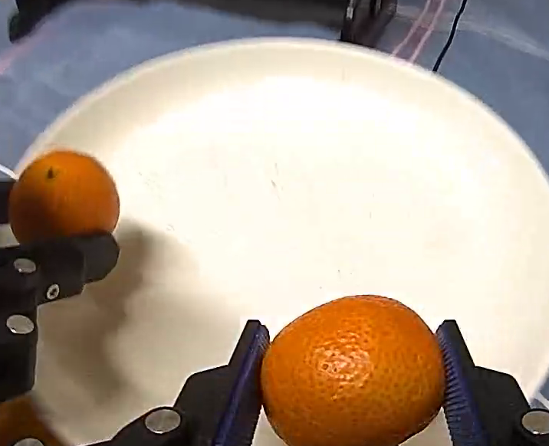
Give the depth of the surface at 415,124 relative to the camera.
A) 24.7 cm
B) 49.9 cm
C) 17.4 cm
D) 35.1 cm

A

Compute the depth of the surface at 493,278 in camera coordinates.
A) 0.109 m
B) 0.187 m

B

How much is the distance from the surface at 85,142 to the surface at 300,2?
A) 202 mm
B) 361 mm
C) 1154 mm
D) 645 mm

A

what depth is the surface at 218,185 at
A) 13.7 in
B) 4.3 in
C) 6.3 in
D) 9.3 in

D

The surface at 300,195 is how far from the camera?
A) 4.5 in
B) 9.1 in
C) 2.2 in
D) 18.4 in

B

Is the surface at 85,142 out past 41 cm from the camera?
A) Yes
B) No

B

